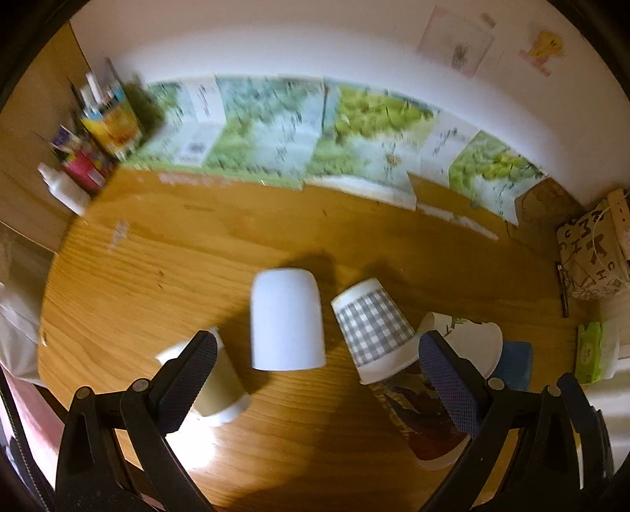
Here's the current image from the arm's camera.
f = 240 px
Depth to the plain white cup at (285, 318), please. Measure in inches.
8 in
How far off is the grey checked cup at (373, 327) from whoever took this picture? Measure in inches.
8 in
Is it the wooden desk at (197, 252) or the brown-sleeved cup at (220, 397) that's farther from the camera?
the wooden desk
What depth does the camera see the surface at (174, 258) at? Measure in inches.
10 in
